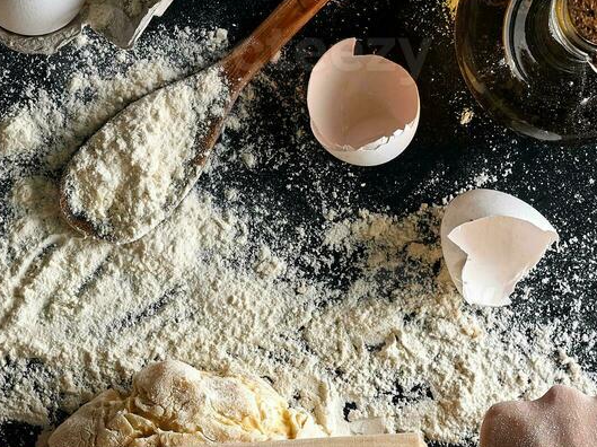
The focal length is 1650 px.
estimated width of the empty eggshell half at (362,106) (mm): 45
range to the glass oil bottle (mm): 610
